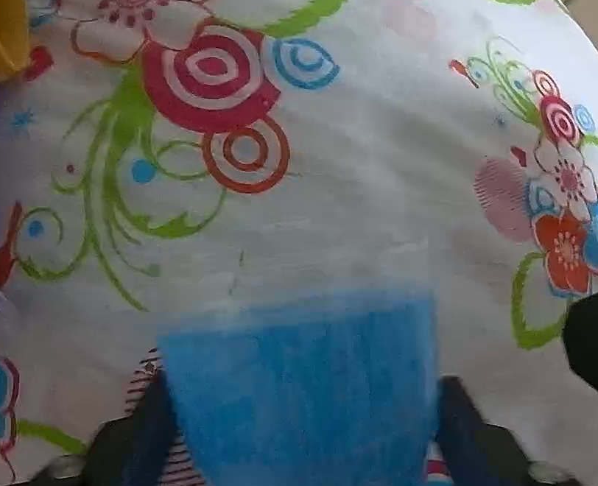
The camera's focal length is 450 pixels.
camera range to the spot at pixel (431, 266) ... 6.3 in
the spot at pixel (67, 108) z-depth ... 5.8 in
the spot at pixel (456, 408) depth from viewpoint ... 3.8 in
